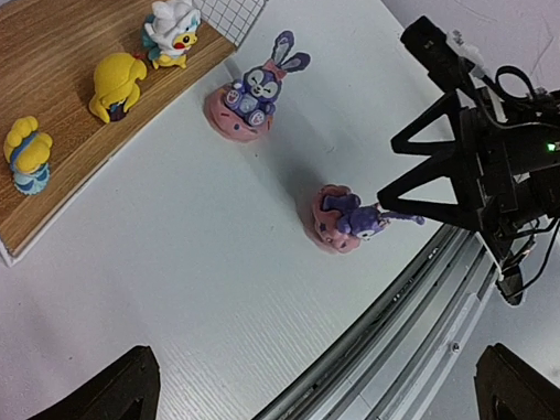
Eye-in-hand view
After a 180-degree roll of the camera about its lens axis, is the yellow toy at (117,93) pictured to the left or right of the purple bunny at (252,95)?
Right.

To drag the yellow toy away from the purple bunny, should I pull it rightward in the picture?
No.

